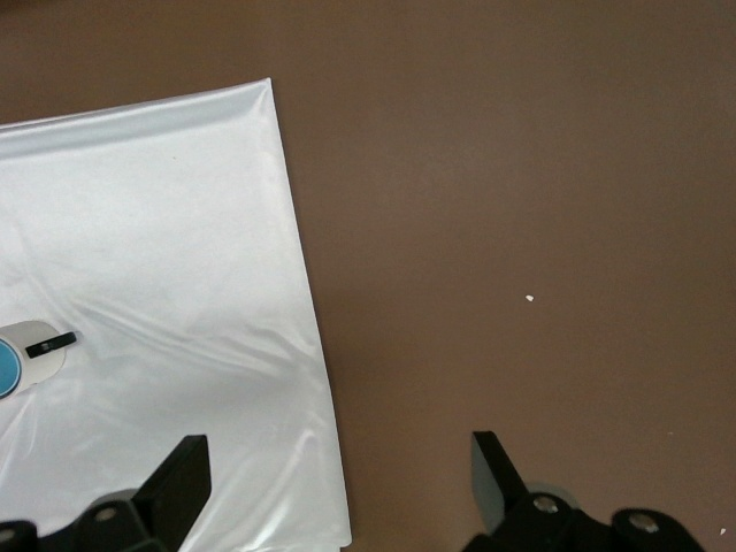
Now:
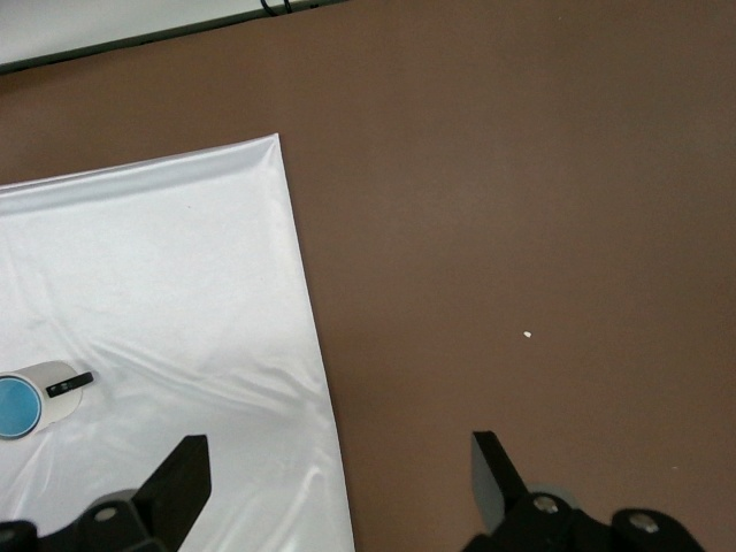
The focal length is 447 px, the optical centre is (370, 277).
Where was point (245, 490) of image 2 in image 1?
[237, 452]
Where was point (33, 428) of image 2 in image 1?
[14, 389]
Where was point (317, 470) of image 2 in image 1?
[311, 433]
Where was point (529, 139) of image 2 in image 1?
[540, 91]
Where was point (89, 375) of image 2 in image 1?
[71, 335]
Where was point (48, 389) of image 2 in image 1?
[28, 349]
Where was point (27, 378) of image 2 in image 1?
[4, 338]
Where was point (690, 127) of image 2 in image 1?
[713, 80]
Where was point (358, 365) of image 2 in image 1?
[354, 327]
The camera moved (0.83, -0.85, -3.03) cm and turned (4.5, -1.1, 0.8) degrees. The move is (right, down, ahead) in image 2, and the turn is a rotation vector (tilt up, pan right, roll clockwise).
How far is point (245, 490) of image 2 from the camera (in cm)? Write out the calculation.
Same point in image 1: (237, 452)
Lens distortion: small
Without the rotation = (237, 452) rotated by (-4.5, 1.1, -0.8) degrees = (245, 495)
Disparity in y = 495 - 490 = 5 px, too small to triangulate
Estimated depth: about 66.0 cm
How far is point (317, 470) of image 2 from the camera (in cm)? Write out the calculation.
Same point in image 1: (311, 433)
Lens distortion: small
Without the rotation = (311, 433) rotated by (-4.5, 1.1, -0.8) degrees = (320, 474)
Disparity in y = 474 - 470 = 4 px, too small to triangulate
Estimated depth: about 65.6 cm
